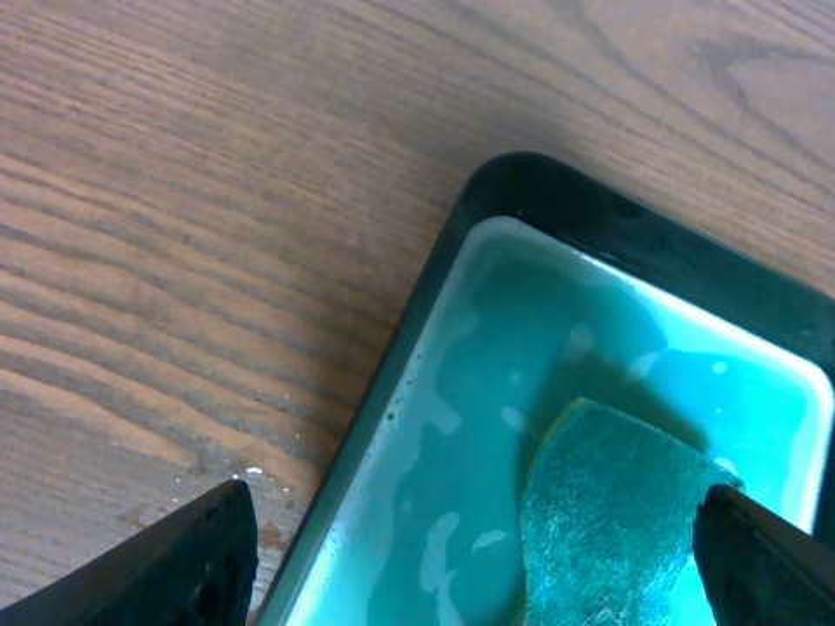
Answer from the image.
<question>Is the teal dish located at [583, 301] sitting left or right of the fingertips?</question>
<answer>right</answer>
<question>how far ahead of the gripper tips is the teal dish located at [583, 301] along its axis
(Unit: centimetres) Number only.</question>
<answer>13.1</answer>
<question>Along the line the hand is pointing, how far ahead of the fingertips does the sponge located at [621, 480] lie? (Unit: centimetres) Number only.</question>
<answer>6.6</answer>
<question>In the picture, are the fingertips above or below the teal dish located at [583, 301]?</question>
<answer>below</answer>
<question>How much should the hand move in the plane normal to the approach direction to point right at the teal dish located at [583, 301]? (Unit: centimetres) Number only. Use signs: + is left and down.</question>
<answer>-4.2, 2.1</answer>
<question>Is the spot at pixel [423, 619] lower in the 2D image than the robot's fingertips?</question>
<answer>yes</answer>
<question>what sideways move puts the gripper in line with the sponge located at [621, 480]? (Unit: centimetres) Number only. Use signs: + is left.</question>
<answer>-4.6</answer>
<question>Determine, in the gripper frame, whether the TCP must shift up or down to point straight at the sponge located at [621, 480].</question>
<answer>down</answer>
